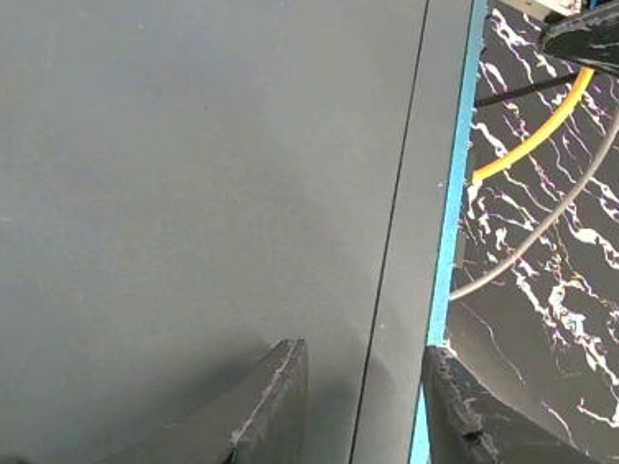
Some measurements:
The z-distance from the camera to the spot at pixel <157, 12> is 18 cm.
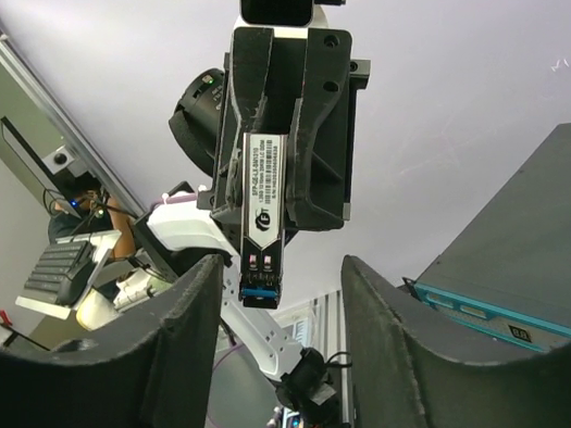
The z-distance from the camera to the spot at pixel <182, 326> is 9 cm.
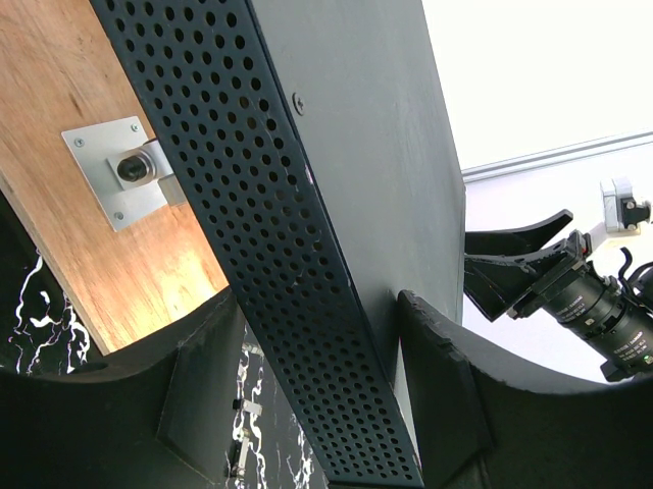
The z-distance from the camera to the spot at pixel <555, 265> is 35 cm.
